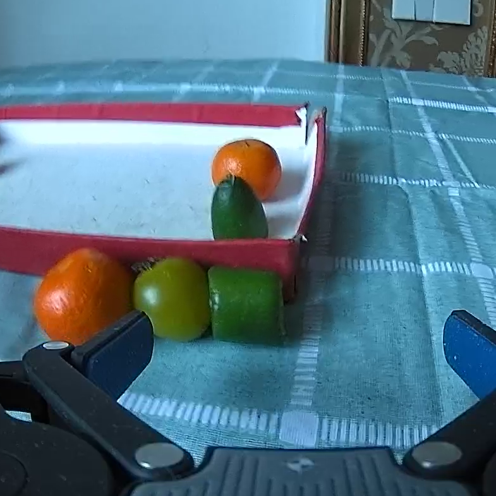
[request] Suppose the tray at pixel (115, 179) and a cup placed at the exact middle of the image trade positions. Which way does the tray at pixel (115, 179) travel, right or left?
a) right
b) left
[reply] a)
[request] To shift the view from the green tomato-like fruit at pixel (172, 290) toward the orange at pixel (84, 294), should the camera pan left or right?
a) right
b) left
[reply] b)
[request] If this photo were rotated a quarter turn counterclockwise, would the orange at pixel (84, 294) end up below or above the green tomato-like fruit at pixel (172, 290)?
a) above
b) below
[reply] b)
